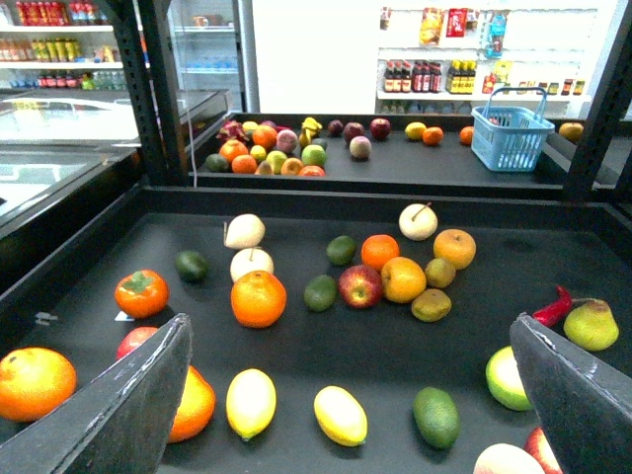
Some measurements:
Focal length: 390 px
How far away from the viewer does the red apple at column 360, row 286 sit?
28.6 inches
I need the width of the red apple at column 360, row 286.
3.2 inches
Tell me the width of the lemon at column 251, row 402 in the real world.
3.0 inches
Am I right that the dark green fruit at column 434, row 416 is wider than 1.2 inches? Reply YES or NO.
YES
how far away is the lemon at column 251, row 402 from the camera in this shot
20.1 inches
